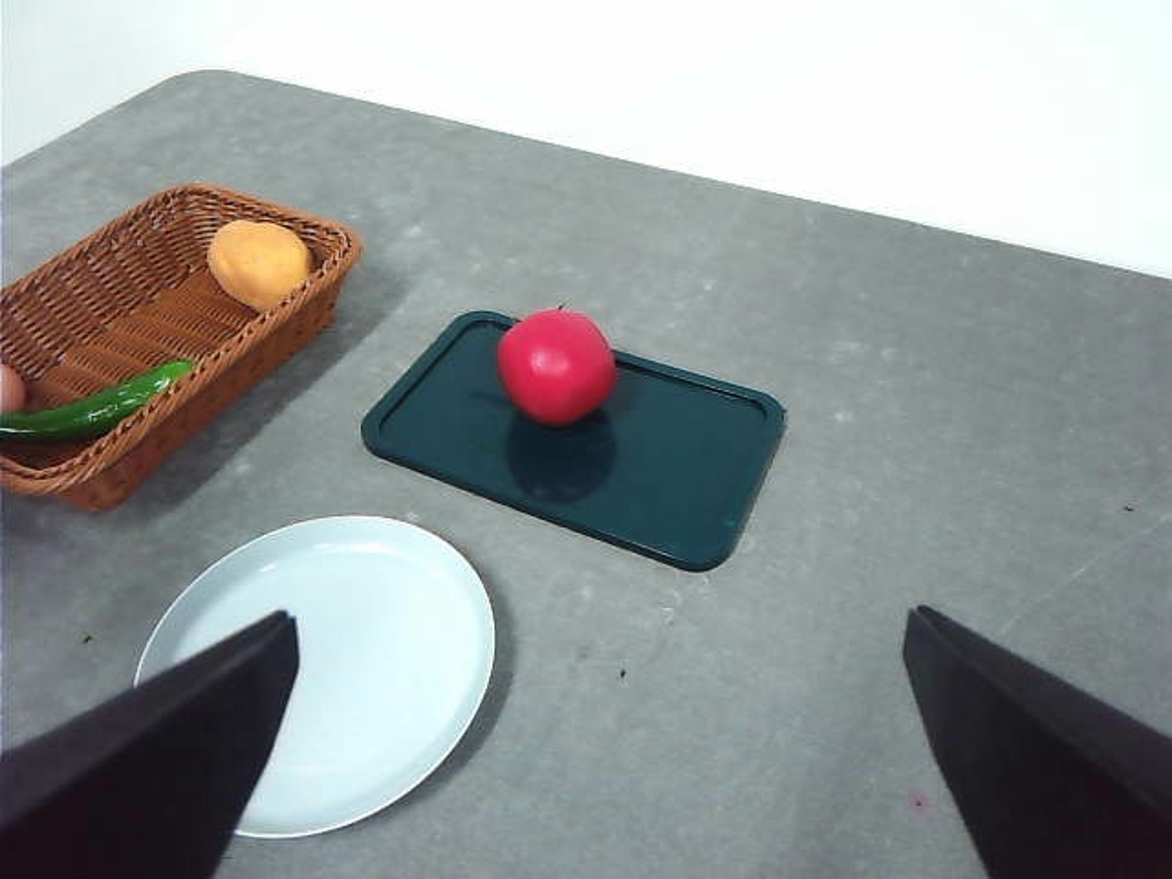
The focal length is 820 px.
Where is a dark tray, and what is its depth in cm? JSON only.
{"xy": [682, 464], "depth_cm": 55.2}
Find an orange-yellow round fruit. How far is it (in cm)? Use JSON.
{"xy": [259, 262], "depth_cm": 59.9}
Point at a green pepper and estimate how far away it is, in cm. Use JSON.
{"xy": [92, 405], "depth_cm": 53.1}
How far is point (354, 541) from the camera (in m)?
0.498
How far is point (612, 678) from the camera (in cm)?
45.1
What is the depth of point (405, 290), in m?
0.684
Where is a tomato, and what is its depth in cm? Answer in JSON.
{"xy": [559, 363], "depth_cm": 52.8}
